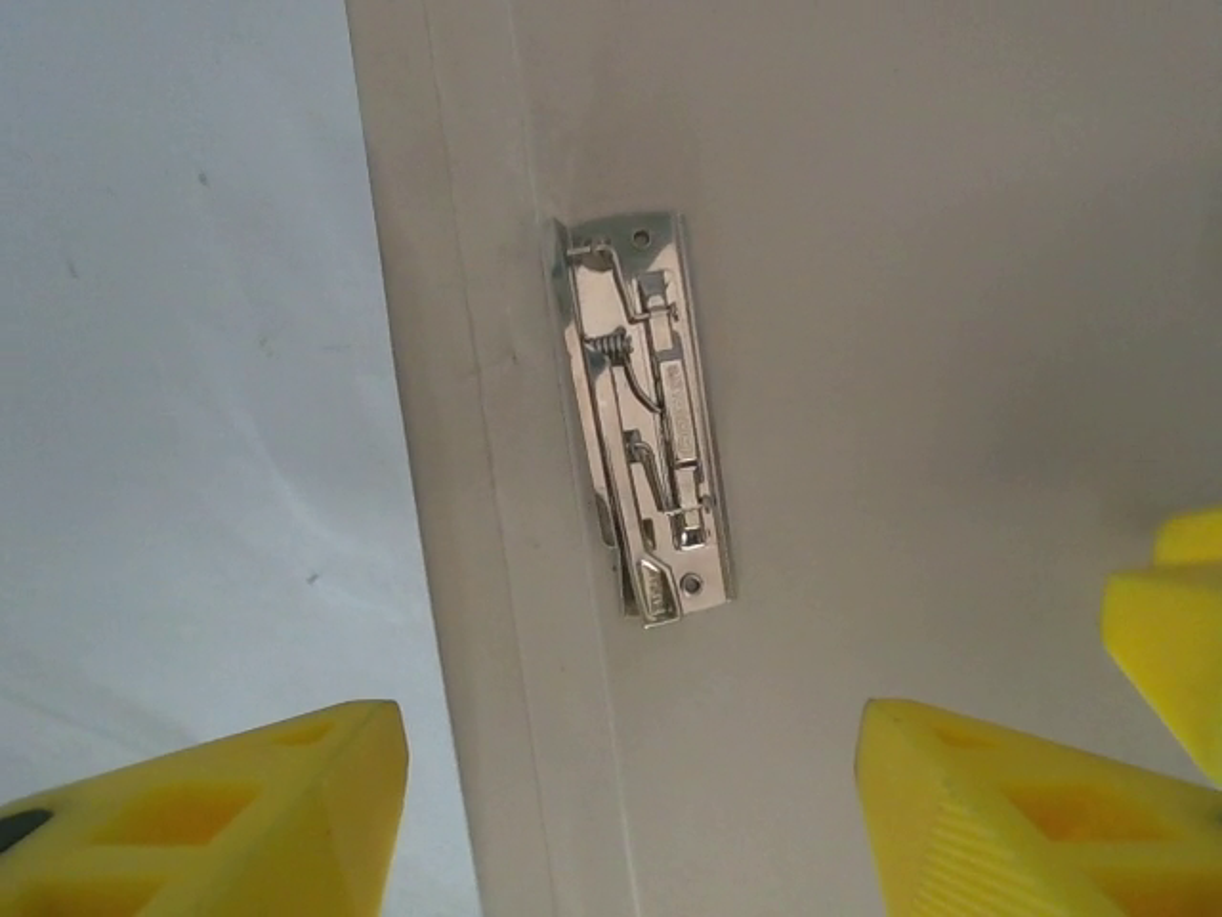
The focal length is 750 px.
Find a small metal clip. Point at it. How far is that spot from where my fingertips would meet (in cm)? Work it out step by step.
Where the fingertips would meet: pixel (630, 741), depth: about 9.3 cm
Small metal clip: pixel (646, 421), depth: about 19.1 cm
Ahead = object depth - fingertip depth = 19.1 - 9.3 = 9.8 cm
Right of the fingertips: about 0.5 cm
Down from the fingertips: about -4.5 cm
Total distance = sqrt(ahead^2 + right^2 + down^2) = sqrt(9.8^2 + 0.5^2 + (-4.5)^2) = 10.8 cm
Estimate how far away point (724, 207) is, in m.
0.195
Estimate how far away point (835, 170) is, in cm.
19.9
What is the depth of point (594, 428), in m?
0.189
